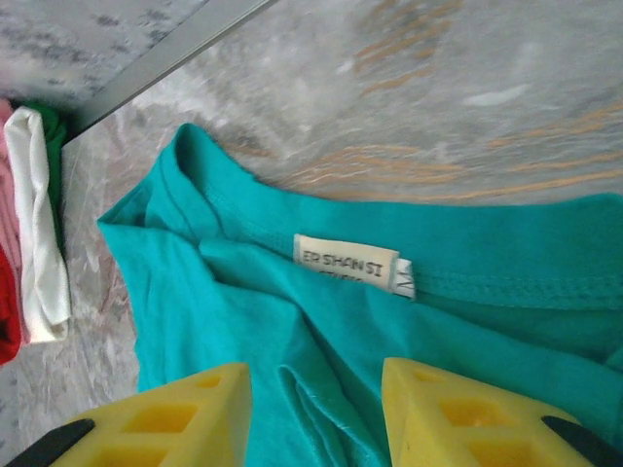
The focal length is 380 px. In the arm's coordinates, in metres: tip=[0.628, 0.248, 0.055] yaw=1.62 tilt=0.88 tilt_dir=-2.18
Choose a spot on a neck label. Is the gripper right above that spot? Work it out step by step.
Neck label: at (352, 265)
Spot straight below the gripper: (364, 360)
Gap right in the image: about -0.007 m
Gap up in the image: about 0.026 m
Image right, in the arm's axes = (cos(yaw), sin(yaw)) = (cos(1.62), sin(1.62)) = (-0.049, 0.999)
Image up, in the arm's axes = (-sin(yaw), cos(yaw)) = (-0.999, -0.049)
Move = gap right * image right + gap up * image up = -0.007 * (-0.049, 0.999) + 0.026 * (-0.999, -0.049) = (-0.026, -0.008) m
New position = tip + move = (0.628, 0.248) + (-0.026, -0.008) = (0.602, 0.240) m
Length of the move = sqrt((-0.026)^2 + (-0.008)^2) = 0.027 m
Lined up (within 0.02 m)? 0.027 >= 0.02, so no
